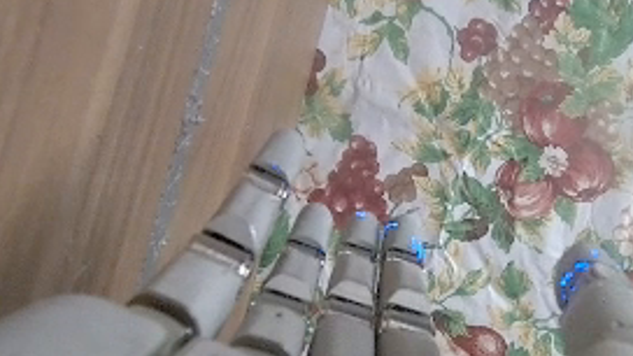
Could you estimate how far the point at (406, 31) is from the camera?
0.552 m

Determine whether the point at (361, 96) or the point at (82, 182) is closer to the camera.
the point at (82, 182)

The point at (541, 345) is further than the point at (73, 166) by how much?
0.295 m

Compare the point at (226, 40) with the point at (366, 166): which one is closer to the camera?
the point at (226, 40)

